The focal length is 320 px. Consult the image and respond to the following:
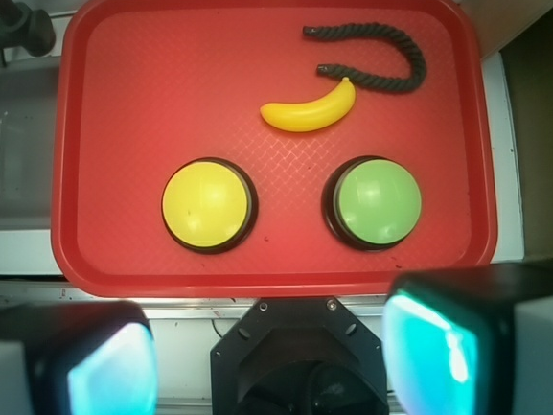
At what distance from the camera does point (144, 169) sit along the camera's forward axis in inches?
11.67

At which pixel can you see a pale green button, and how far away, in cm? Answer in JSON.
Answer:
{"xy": [374, 203], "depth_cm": 26.3}

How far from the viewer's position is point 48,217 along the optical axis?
0.962 ft

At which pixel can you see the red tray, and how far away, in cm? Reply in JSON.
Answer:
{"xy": [154, 78], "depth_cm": 30.4}

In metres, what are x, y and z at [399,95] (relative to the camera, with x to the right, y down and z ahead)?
(0.122, -0.111, 0.309)

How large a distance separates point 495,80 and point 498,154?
8.2 cm

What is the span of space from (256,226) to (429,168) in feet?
0.58

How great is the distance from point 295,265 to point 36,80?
32.4 centimetres

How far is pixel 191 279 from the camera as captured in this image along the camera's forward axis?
28.7cm

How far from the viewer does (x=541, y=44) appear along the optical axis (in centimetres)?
27.3

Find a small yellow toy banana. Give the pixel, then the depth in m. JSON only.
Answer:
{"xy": [311, 112], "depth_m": 0.281}

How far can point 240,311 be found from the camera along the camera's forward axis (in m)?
0.29

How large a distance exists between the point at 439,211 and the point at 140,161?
0.953ft

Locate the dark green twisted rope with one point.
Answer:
(418, 59)

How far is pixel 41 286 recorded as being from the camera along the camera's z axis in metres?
0.29

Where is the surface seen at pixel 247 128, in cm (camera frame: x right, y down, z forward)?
(-2.7, -7.5, 30.2)

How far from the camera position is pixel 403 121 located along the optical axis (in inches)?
12.11

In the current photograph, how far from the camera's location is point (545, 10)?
0.22 m

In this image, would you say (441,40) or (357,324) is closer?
(357,324)

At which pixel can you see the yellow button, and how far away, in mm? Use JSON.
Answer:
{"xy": [205, 205], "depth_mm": 261}
